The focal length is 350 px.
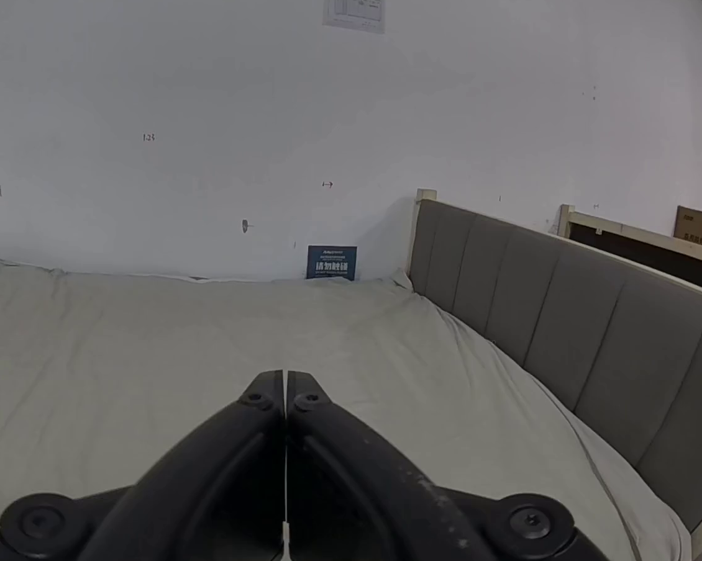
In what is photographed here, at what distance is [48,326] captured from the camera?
1.979ft

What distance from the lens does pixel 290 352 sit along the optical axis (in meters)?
0.728

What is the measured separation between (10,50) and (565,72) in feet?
7.666

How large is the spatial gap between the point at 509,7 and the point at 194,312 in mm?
1668

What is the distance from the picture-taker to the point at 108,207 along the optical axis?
0.955m

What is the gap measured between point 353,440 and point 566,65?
1875 millimetres

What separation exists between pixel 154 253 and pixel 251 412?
1.161 meters

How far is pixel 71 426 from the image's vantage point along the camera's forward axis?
39.3 cm

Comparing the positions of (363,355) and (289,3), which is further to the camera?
(289,3)

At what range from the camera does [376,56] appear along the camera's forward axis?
1046mm

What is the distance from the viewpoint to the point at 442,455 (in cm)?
49.1

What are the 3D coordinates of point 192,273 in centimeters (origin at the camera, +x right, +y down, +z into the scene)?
(-53.5, -1.3, 111.4)

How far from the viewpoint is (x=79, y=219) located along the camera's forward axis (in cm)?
93.4

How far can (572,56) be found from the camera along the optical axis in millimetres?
1263

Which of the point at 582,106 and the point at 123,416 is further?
the point at 582,106

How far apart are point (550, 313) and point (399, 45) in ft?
3.306

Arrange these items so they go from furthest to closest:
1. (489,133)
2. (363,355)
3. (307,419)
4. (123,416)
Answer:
(489,133) > (363,355) > (123,416) > (307,419)

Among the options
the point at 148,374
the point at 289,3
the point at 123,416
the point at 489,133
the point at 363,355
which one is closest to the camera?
the point at 123,416

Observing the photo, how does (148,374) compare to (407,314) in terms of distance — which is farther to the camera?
(407,314)

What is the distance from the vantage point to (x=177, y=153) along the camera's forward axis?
0.972 meters

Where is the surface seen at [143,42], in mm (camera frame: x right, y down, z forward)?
(-649, -753, 808)

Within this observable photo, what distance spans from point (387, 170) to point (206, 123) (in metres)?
0.636

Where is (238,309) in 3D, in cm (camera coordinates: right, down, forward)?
(-29.1, 8.3, 89.5)
